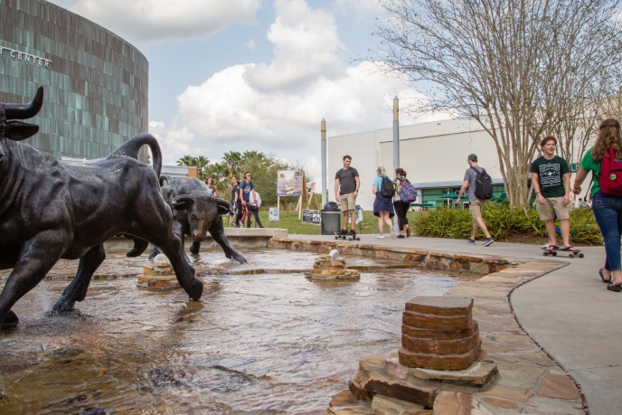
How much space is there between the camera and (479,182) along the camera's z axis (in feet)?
32.9

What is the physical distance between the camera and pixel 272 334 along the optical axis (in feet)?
11.5

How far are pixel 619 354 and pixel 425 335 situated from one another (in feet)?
3.75

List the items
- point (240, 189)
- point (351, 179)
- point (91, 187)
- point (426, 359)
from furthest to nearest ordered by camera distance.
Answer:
point (240, 189), point (351, 179), point (91, 187), point (426, 359)

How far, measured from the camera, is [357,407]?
2009 millimetres

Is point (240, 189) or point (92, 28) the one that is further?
point (92, 28)

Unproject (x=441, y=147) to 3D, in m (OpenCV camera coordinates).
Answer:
(9.30, -4.22, 38.64)

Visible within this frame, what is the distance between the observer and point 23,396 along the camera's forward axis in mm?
2297

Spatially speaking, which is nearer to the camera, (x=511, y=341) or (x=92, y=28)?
(x=511, y=341)

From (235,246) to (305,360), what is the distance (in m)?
9.35

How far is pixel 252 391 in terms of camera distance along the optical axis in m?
2.39

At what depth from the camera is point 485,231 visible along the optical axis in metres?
9.78

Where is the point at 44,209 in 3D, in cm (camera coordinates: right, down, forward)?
(-165, 1, 330)

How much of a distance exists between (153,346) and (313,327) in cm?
110

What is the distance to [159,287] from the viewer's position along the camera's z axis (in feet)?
19.1

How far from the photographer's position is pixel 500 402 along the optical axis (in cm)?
193

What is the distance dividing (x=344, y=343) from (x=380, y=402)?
4.22ft

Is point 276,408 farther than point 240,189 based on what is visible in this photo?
No

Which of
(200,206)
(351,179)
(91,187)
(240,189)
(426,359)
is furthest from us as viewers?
(240,189)

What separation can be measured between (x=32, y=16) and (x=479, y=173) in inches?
1862

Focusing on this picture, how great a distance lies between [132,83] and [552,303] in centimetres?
6113

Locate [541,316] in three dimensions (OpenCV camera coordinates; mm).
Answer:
(1509, 721, 3537)

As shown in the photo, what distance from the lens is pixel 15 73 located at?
44.5 metres
